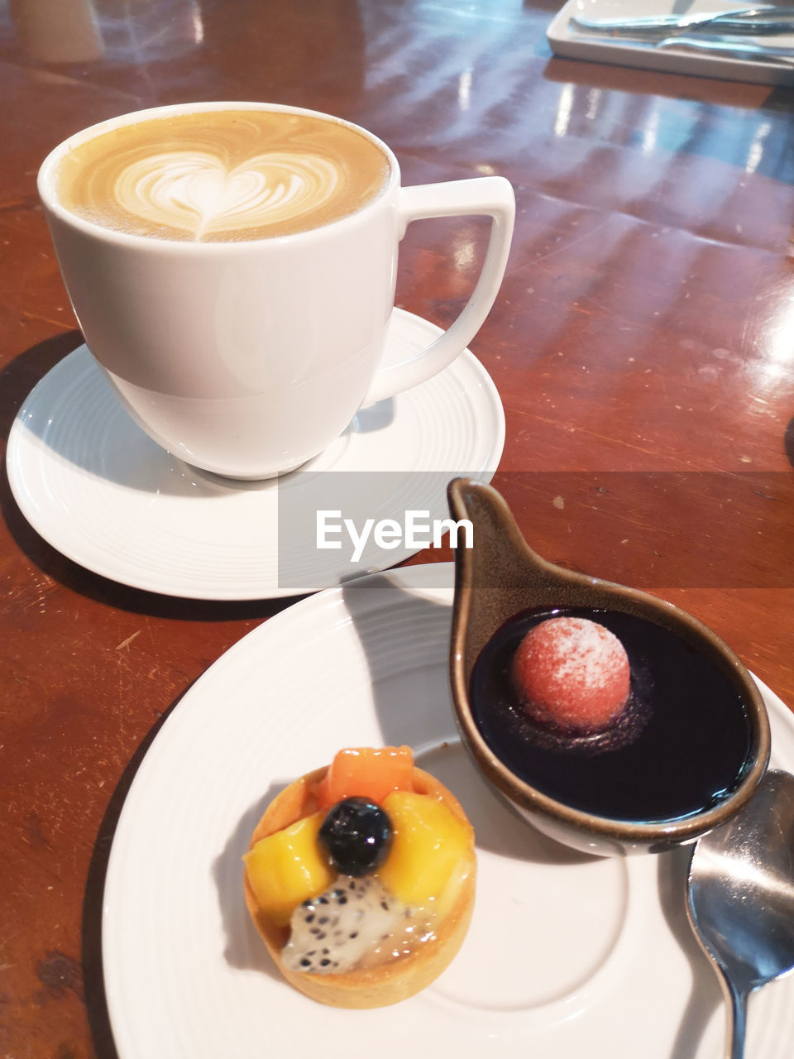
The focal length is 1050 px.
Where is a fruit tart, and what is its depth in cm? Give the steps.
Pixel: (362, 878)
Edge pixels: (343, 1005), (384, 747)
Span in pixels = sqrt((384 - 343)**2 + (1005 - 747)**2) = 261 px
True span ~ 6.3 cm
Distance from the camera = focal length * true span / span in pixels = 1050 * 6.3 / 261 = 25.3 cm
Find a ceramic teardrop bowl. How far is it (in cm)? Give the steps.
Pixel: (547, 590)
Edge pixels: (448, 488), (699, 835)
Span in pixels = sqrt((699 - 448)**2 + (835 - 488)**2) = 428 px
True span ~ 11.9 cm
Distance from the camera = focal length * true span / span in pixels = 1050 * 11.9 / 428 = 29.2 cm
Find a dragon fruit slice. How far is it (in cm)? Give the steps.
Pixel: (350, 927)
Edge pixels: (284, 946), (426, 915)
Span in pixels = sqrt((426 - 284)**2 + (946 - 915)**2) = 145 px
True span ~ 3.4 cm
Distance from the camera = focal length * true span / span in pixels = 1050 * 3.4 / 145 = 24.6 cm
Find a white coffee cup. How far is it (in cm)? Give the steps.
Pixel: (258, 314)
Edge pixels: (85, 336), (499, 280)
Span in pixels = sqrt((499 - 85)**2 + (336 - 280)**2) = 418 px
True span ~ 12.5 cm
Distance from the camera = focal length * true span / span in pixels = 1050 * 12.5 / 418 = 31.4 cm
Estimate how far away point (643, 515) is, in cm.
37.5
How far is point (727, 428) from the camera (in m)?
0.411
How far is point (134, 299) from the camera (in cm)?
29.8
